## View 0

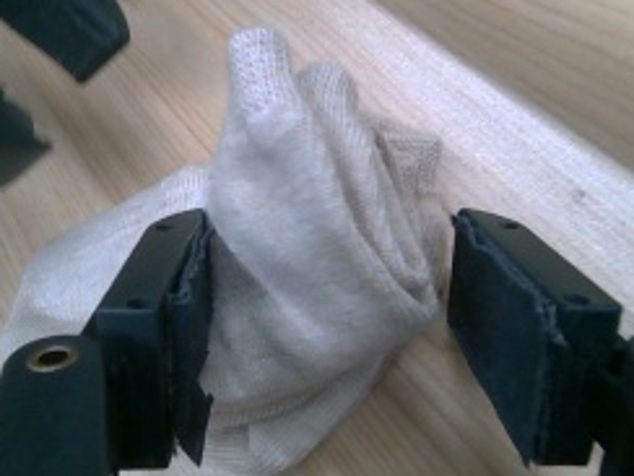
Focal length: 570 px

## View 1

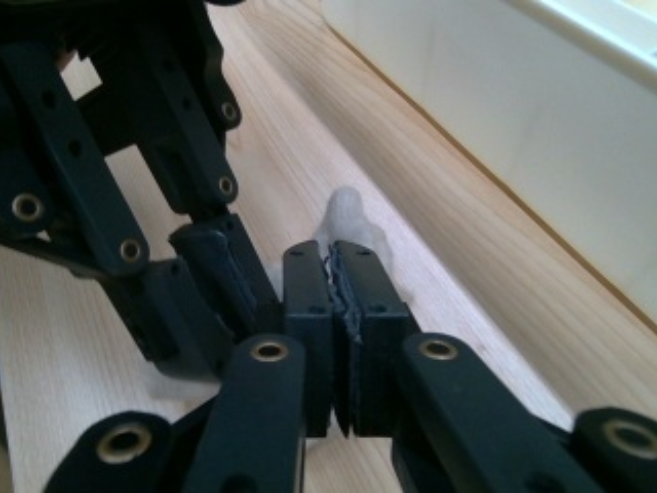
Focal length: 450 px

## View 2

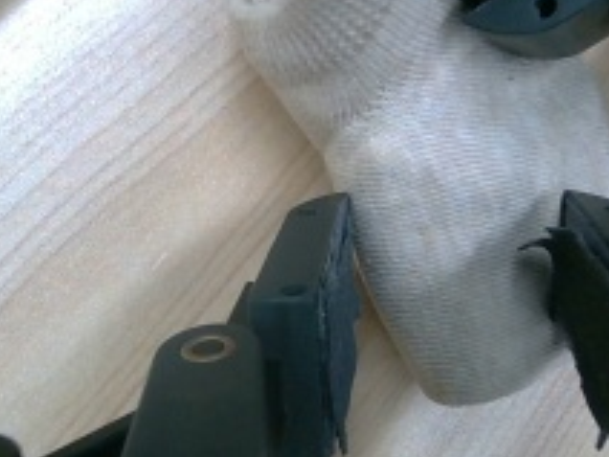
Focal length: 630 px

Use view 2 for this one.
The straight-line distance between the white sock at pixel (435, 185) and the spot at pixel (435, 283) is 1.4 centimetres.
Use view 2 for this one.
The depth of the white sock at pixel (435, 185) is 8.9 centimetres.
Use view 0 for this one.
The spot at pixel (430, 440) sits 10.7 centimetres from the camera.
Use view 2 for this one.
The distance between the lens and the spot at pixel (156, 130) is 12.0 centimetres.
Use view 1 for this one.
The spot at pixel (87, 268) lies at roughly 9.2 centimetres from the camera.
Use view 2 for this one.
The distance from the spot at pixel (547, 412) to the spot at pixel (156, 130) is 9.6 centimetres.
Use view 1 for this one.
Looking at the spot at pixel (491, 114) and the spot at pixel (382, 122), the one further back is the spot at pixel (382, 122).
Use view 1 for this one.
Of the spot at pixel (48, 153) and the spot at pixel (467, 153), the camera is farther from the spot at pixel (467, 153).
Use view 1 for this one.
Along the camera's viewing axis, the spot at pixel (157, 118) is 11.6 centimetres out.
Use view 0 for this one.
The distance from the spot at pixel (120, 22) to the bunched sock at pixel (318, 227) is 7.8 centimetres.
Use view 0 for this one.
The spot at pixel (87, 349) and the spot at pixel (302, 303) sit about 3.0 centimetres from each other.
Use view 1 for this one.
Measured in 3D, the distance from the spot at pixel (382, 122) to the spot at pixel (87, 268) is 16.7 centimetres.
